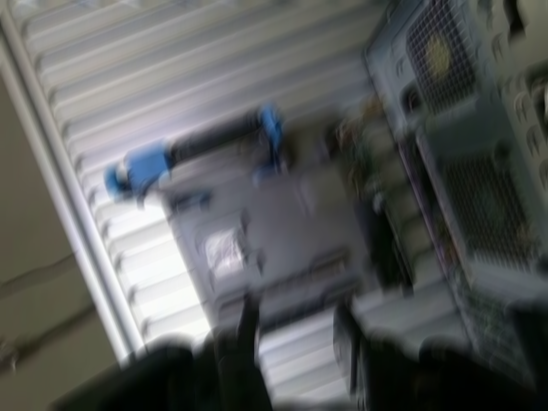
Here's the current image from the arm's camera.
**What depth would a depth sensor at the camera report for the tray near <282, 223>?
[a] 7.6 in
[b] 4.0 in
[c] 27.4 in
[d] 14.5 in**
[d] 14.5 in

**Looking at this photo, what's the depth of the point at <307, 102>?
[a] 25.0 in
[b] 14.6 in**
[b] 14.6 in

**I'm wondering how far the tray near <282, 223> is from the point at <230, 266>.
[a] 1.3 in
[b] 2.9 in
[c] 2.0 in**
[b] 2.9 in

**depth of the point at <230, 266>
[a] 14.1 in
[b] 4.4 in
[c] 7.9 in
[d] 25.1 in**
[a] 14.1 in

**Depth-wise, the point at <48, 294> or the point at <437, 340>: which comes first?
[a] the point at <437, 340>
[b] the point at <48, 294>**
[a] the point at <437, 340>

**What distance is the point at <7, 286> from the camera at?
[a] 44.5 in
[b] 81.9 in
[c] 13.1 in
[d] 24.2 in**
[a] 44.5 in

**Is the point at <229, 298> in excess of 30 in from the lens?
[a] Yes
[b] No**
[b] No

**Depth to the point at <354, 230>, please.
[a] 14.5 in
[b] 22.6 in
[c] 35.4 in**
[a] 14.5 in

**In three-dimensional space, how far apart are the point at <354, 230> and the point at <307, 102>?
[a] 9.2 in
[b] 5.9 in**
[b] 5.9 in

